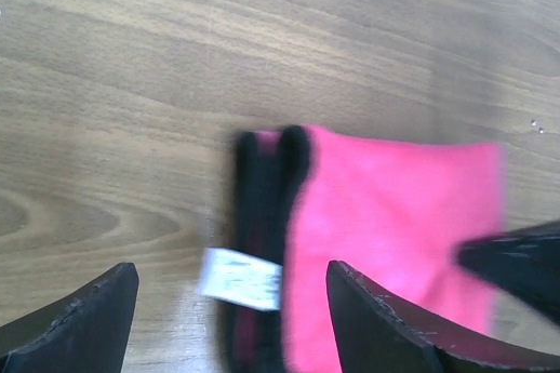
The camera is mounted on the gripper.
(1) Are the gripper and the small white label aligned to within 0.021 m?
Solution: no
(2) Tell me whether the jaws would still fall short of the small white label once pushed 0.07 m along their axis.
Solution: no
